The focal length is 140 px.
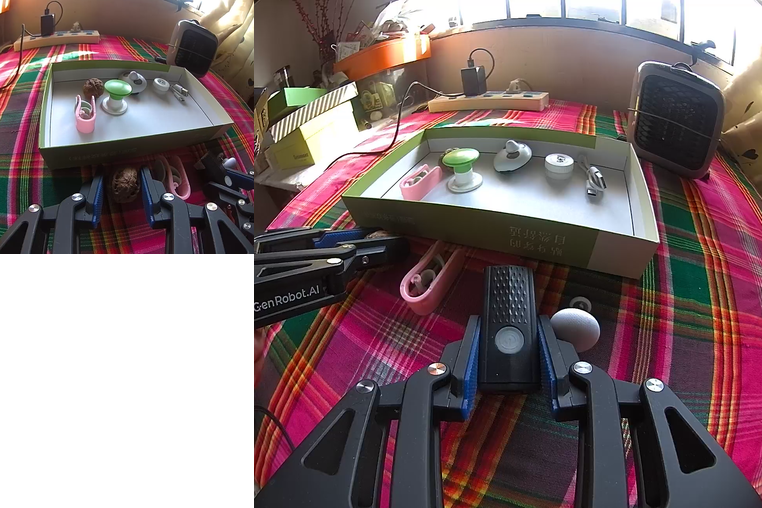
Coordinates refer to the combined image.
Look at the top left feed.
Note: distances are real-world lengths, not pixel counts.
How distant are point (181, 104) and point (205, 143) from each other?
77mm

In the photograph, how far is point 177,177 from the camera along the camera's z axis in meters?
0.12

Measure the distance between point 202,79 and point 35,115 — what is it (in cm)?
39.4

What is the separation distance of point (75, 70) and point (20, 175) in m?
0.16

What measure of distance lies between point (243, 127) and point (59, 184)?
1.157ft

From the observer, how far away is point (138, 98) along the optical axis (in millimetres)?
209

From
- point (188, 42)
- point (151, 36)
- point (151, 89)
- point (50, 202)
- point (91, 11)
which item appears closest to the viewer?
point (50, 202)

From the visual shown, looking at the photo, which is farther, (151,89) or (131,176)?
(151,89)

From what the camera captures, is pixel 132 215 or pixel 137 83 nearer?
pixel 132 215

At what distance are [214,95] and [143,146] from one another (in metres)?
0.27

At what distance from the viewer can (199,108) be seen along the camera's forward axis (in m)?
0.23

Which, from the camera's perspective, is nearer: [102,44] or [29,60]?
[29,60]

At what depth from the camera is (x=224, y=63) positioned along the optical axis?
0.60 meters

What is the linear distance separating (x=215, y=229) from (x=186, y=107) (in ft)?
0.67

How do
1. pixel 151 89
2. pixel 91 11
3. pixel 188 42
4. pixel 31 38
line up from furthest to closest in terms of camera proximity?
pixel 91 11 > pixel 31 38 > pixel 188 42 > pixel 151 89

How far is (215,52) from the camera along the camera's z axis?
0.883 feet

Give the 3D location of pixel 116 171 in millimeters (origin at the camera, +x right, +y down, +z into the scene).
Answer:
(-8, 35, 110)

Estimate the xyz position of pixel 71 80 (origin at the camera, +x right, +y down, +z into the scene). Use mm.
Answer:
(-85, -73, 204)

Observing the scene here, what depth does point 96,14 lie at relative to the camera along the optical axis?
41.1 cm

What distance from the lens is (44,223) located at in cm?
5.7

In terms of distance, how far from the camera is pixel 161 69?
24.2 centimetres

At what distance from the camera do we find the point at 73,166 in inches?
4.86

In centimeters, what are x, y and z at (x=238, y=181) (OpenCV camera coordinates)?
(12.9, 6.0, 12.2)
